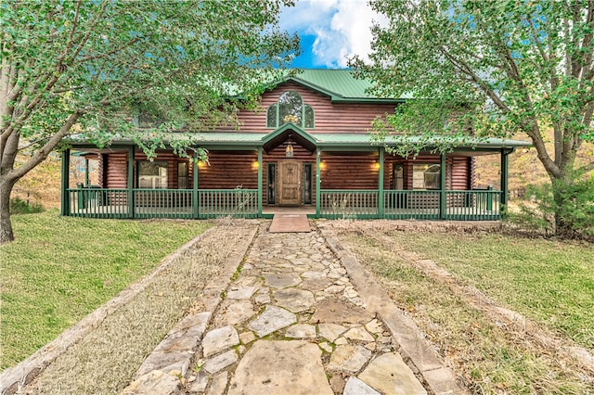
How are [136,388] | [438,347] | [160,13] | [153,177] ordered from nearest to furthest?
[136,388] → [438,347] → [160,13] → [153,177]

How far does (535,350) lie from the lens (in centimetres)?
223

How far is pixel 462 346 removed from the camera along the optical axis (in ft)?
7.44

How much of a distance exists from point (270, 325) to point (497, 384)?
6.15 ft

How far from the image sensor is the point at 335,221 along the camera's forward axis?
9.47 m

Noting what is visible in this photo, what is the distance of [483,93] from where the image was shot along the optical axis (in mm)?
7969

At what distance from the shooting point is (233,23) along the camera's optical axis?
6414mm

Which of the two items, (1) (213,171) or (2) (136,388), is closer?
(2) (136,388)

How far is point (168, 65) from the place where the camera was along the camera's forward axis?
6859mm

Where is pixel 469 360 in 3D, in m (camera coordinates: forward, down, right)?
(2.09, 1.28, 1.36)

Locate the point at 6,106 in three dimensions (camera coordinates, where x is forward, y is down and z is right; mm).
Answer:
(5586, -1924, -6124)

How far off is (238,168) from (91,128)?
686cm

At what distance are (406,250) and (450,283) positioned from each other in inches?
80.9

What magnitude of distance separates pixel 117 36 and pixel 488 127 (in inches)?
355

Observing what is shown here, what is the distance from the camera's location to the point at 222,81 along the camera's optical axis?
8.18 metres

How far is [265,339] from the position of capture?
8.02ft

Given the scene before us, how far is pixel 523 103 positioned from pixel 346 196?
6274 mm

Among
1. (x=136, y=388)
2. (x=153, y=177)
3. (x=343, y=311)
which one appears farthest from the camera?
(x=153, y=177)

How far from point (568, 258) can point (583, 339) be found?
3848 millimetres

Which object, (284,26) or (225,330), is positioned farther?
(284,26)

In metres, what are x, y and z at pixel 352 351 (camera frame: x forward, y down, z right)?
(2.28, 1.33, 0.47)

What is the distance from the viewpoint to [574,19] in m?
6.29

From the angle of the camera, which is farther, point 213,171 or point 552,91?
point 213,171
